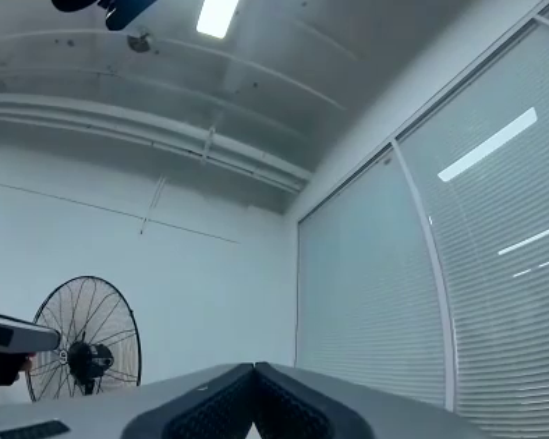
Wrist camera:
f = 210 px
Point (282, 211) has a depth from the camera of 247 centimetres.
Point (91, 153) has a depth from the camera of 180 centimetres.
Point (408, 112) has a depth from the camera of 117 centimetres.
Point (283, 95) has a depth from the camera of 233 centimetres.
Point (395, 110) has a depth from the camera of 129 centimetres.
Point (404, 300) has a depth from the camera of 86 centimetres.
